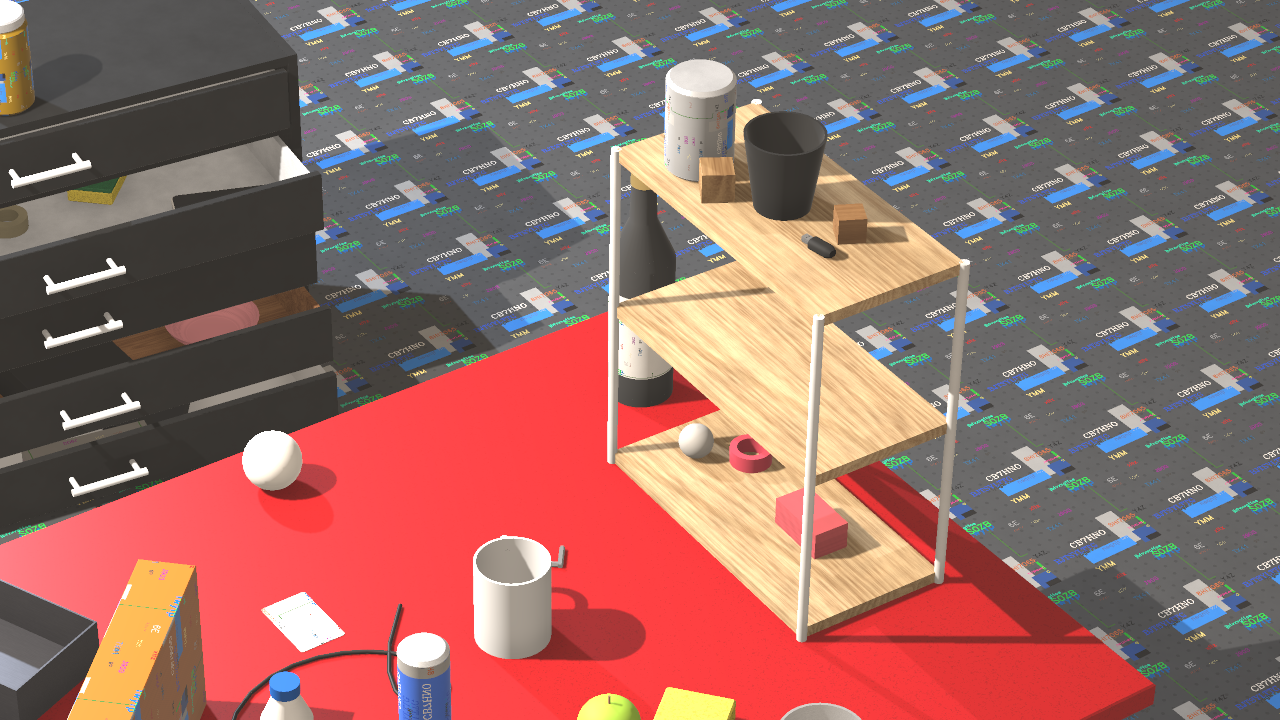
Who is nearer to the camera, the cup at (784, 162) or the surface at (1038, 225)?
Answer:
cup at (784, 162)
Based on this photo, what's the distance between the cup at (784, 162) and the can at (698, 115) in meters? Leave out the unit.
Answer:
0.12
Determine whether the surface at (131, 293) or the ball at (272, 460) is closer to the camera.
Answer:
ball at (272, 460)
Find the depth of the surface at (519, 636). Answer in meters. Leave out the unit.
Answer:
3.67
I need to know: is the can at (698, 115) over 1 metre from the camera? Reply YES or NO.
Answer:
YES.
